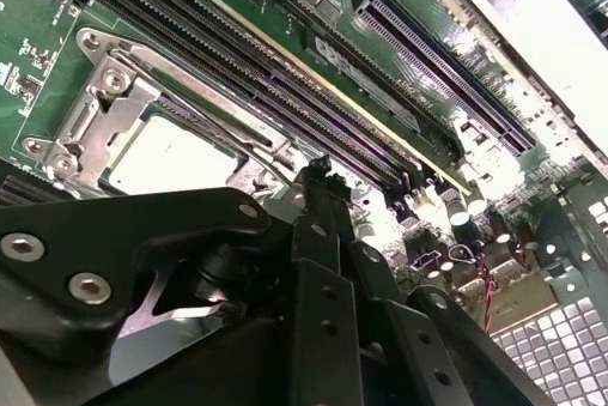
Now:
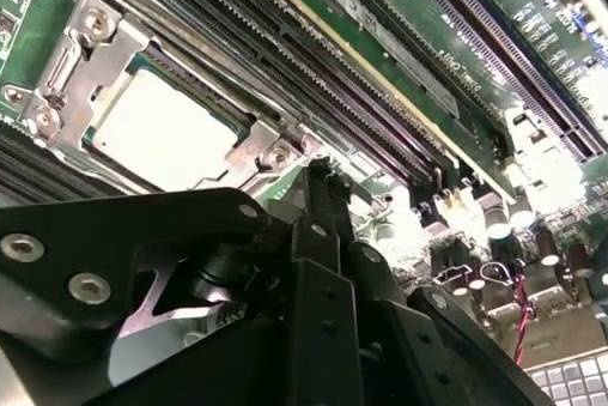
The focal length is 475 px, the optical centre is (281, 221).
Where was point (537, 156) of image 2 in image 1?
[483, 154]
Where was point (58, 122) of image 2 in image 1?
[76, 166]
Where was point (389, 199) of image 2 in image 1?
[366, 202]
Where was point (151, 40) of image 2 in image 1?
[162, 91]
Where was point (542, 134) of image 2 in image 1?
[484, 137]
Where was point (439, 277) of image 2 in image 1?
[415, 264]
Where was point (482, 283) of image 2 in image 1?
[451, 264]
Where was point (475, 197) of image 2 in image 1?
[438, 192]
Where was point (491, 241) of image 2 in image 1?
[453, 228]
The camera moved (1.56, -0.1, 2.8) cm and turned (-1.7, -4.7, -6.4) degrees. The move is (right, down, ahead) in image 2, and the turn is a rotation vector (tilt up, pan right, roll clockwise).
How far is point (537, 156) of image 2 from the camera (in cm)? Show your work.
In image 1: (483, 154)
Lens distortion: small
Corrected for the turn = (483, 154) rotated by (1.7, 4.7, 6.4) degrees = (539, 163)
Disparity in y = 163 - 156 = 7 px, too small to triangulate
Estimated depth ≈ 15.6 cm
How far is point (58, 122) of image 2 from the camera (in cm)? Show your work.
In image 1: (76, 166)
Lens distortion: small
Corrected for the turn = (76, 166) rotated by (1.7, 4.7, 6.4) degrees = (128, 134)
Disparity in x = 128 - 58 = 70 px
Pixels from centre = 128 - 281 = -153 px
Depth = (focal length × move right - pixels from centre × move ahead) / disparity = (475 × 1.56 - (-153) × 2.8) / 70 = (741 - (-428.4)) / 70 = 1169.4 / 70 = 16.7 cm
